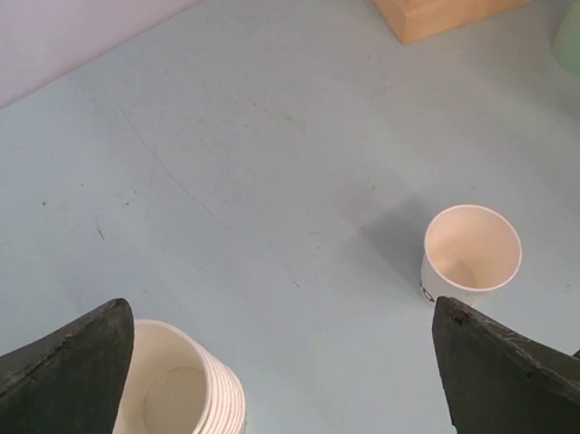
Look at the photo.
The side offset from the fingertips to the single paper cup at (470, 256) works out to 19.8 centimetres right.
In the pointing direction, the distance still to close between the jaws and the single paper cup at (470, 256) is 25.7 centimetres.
